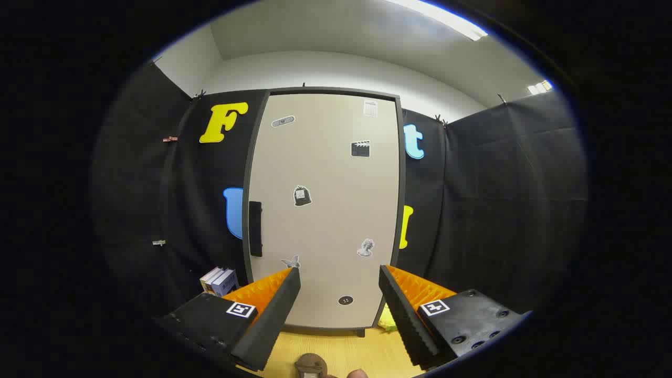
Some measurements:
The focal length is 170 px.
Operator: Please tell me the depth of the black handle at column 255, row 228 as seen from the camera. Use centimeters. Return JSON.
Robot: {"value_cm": 34.4}
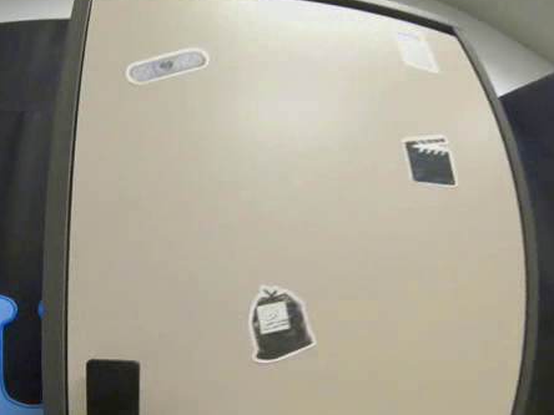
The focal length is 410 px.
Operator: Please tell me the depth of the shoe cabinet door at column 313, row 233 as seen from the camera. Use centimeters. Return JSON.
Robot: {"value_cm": 28.6}
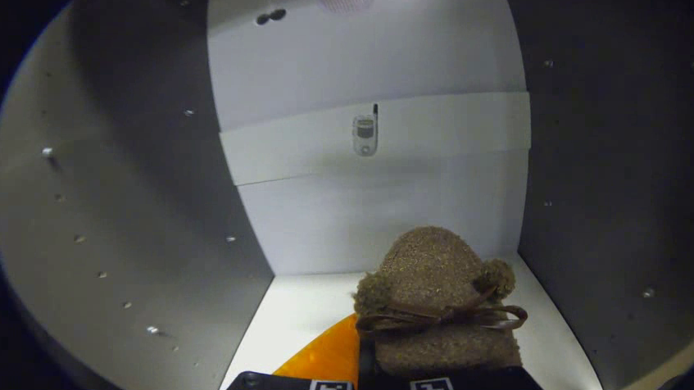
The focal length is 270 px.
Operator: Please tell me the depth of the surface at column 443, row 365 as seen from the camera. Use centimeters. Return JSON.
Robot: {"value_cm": 7.1}
